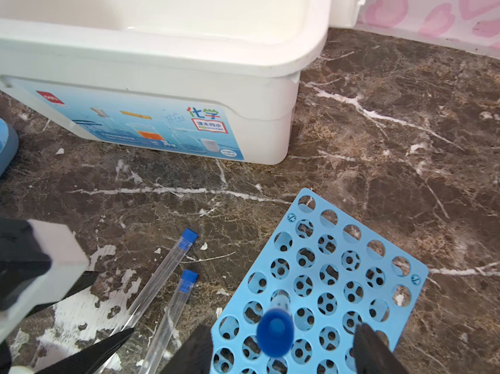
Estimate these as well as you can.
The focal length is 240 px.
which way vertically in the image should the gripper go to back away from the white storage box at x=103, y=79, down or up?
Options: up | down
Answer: down
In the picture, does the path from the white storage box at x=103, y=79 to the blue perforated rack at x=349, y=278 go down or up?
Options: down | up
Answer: down
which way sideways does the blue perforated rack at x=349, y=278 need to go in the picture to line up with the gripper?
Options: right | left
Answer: left
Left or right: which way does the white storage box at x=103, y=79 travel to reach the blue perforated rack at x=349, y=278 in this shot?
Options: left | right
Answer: right
